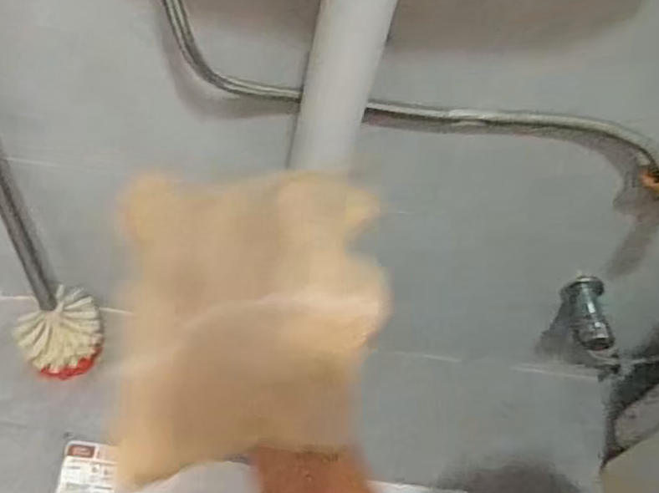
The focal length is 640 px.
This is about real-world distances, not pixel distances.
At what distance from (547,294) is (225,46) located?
455 millimetres

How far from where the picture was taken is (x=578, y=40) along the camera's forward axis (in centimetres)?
51.0

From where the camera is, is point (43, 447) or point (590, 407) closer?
point (43, 447)

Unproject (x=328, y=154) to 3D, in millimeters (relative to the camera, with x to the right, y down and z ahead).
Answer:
(-3, -73, 504)

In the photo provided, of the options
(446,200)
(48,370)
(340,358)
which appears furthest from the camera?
(446,200)

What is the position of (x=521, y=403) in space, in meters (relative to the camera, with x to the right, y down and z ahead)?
(0.215, 0.178, 0.778)

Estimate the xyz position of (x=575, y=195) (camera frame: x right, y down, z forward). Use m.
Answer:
(0.247, -0.053, 0.693)

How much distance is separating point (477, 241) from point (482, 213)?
0.118 feet

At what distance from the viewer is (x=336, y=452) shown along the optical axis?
28.8cm

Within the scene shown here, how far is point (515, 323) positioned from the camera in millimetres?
776

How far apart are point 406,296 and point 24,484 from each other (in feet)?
1.573

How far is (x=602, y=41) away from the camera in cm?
51.7

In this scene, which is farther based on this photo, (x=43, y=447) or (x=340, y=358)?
(x=43, y=447)

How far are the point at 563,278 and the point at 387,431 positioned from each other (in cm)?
26.9

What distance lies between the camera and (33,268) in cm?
63.3

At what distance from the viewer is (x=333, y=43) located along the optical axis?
1.443 ft

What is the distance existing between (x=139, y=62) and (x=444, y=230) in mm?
412

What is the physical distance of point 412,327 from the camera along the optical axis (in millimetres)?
806

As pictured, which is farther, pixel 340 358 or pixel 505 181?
pixel 505 181

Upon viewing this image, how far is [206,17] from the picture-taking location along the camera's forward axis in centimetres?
50.1

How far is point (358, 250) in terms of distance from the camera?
31.1 cm

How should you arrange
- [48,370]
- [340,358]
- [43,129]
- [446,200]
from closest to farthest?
[340,358] → [43,129] → [48,370] → [446,200]

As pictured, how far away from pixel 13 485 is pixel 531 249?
606 mm
